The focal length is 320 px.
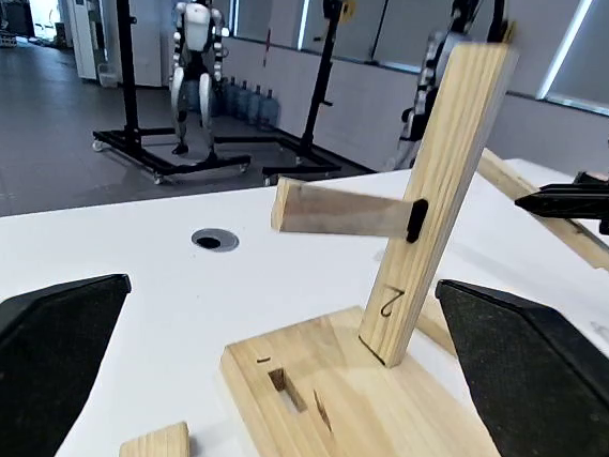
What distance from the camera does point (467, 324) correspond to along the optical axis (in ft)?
0.268

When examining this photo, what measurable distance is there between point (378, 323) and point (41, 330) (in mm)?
233

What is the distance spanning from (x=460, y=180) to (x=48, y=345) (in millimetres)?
225

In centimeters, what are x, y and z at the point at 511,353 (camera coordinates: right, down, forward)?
(4.2, 2.6, 6.7)

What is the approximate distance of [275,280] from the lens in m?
0.359

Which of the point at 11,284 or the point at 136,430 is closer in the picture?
the point at 136,430

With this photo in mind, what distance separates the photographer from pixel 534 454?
56 millimetres

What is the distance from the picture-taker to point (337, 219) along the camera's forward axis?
19.2 cm

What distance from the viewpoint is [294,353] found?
241 mm

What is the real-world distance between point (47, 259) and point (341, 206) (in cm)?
30.7

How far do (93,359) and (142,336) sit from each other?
0.206m

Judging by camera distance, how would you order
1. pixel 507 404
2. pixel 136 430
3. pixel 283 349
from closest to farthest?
1. pixel 507 404
2. pixel 136 430
3. pixel 283 349

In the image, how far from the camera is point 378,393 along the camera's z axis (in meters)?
0.225

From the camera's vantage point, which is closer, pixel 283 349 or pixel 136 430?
pixel 136 430

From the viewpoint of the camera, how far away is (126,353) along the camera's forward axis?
9.40 inches

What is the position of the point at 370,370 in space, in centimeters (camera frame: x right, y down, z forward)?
(5.1, 10.9, 24.2)

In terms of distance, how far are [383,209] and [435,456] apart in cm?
15.7

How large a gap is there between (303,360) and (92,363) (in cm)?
18.3

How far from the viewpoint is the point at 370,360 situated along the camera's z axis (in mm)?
251

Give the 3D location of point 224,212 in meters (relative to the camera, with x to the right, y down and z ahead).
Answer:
(-0.119, -0.023, 0.479)

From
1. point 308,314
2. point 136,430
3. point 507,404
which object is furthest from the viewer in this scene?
point 308,314

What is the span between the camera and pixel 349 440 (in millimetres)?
192

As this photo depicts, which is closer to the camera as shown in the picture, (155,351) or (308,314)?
(155,351)
